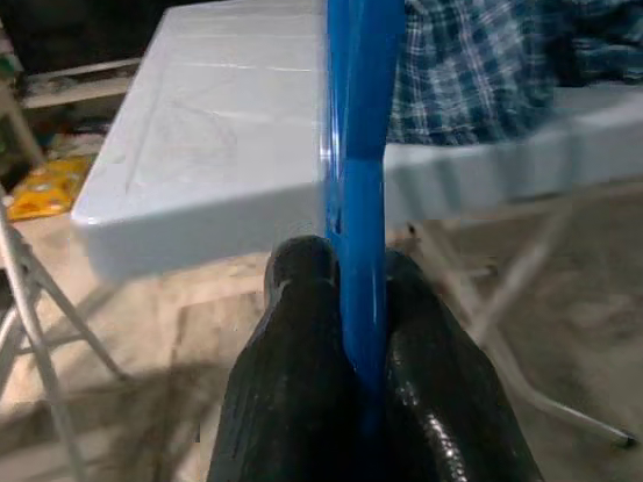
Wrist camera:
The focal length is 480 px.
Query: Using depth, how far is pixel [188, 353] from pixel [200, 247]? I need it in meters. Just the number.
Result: 0.944
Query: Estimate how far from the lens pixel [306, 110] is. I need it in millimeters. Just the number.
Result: 321
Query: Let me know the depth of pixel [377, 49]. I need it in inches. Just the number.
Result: 2.4
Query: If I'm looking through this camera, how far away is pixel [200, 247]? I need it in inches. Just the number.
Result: 10.3
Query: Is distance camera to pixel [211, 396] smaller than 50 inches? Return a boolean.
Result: true
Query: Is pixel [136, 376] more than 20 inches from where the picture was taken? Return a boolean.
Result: true
